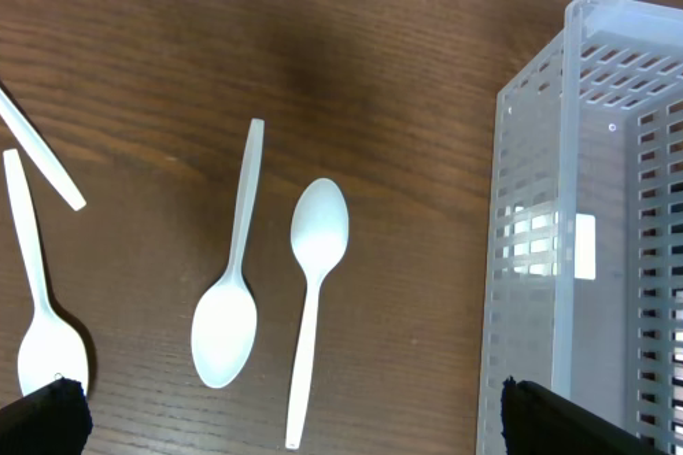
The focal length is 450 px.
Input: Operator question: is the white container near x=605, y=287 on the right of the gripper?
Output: yes
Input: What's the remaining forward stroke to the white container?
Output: 0.194 meters
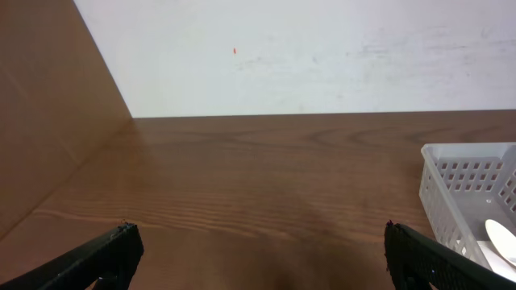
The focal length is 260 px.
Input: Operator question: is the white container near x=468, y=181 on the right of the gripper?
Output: yes
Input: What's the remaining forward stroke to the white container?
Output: 0.252 meters
